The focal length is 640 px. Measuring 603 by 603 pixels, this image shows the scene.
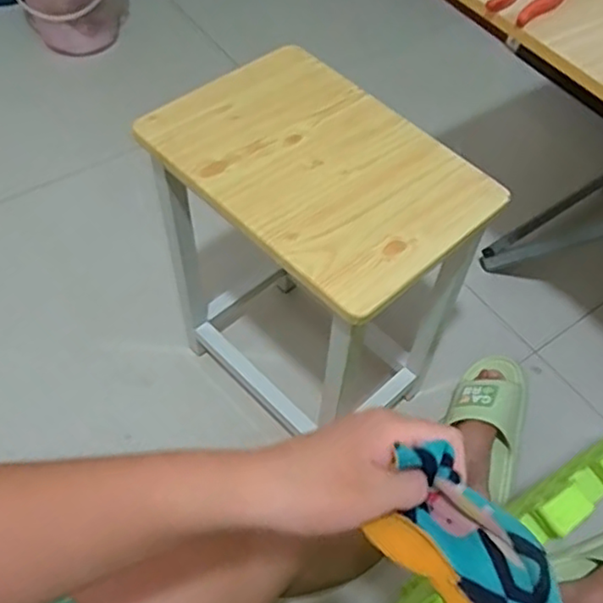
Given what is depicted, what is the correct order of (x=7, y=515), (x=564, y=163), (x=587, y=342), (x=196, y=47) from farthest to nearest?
(x=196, y=47) → (x=564, y=163) → (x=587, y=342) → (x=7, y=515)

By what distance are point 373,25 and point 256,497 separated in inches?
70.56

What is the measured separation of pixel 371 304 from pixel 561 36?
37.3 centimetres

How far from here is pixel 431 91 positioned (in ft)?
5.909

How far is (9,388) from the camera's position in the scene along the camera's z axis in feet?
3.759

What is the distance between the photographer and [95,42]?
4.858 ft

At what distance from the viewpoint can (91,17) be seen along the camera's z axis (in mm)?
1406

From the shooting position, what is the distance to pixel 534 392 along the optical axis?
1.042 metres

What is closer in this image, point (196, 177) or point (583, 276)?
point (196, 177)

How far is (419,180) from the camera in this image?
0.660 meters

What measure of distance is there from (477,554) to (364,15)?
5.955 ft

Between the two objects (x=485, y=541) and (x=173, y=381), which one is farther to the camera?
(x=173, y=381)

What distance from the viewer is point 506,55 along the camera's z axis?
170.6 centimetres

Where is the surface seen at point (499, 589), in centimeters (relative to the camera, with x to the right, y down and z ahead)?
(9.0, 13.1, 27.6)

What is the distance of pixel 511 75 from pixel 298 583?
59.09 inches

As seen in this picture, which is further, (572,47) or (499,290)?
(499,290)

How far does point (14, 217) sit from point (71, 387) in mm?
332

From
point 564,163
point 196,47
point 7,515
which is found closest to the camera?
point 7,515

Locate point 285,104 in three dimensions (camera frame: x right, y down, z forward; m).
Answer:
(-0.016, -0.217, 0.725)

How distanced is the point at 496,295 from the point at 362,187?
59.0cm

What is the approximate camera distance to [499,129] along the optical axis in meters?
1.456

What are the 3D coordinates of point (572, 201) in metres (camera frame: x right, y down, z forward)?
(0.524, -0.192, 1.213)

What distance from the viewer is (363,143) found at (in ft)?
2.256
